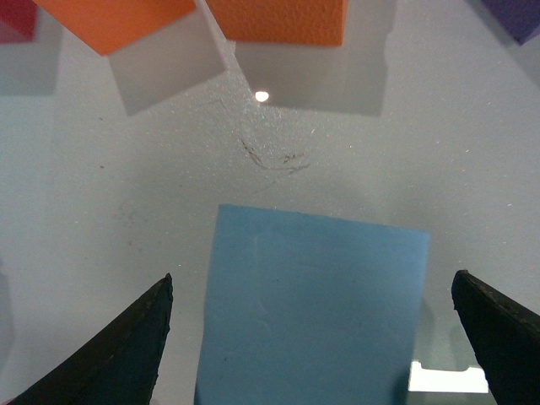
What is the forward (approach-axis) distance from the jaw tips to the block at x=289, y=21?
98 millimetres
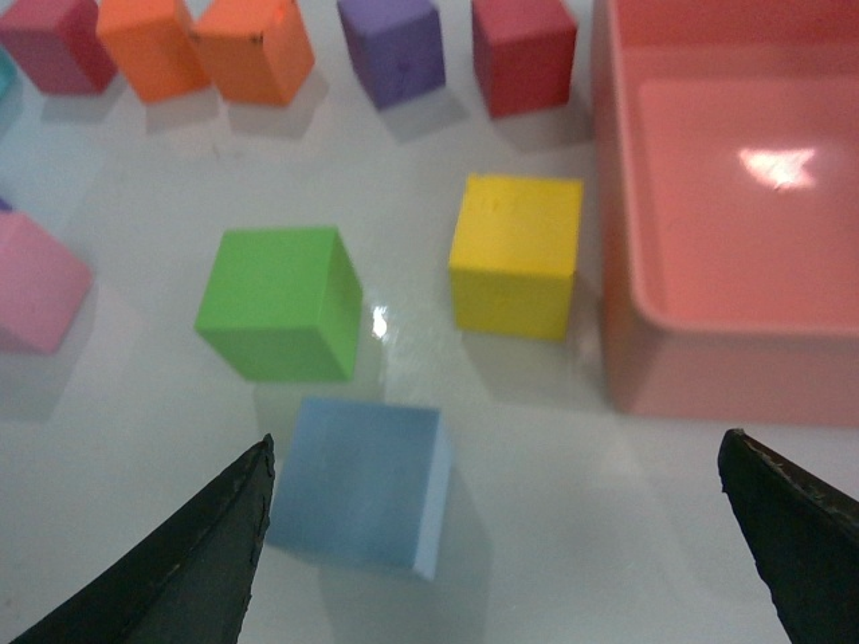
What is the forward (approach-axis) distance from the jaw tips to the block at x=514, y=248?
166 millimetres
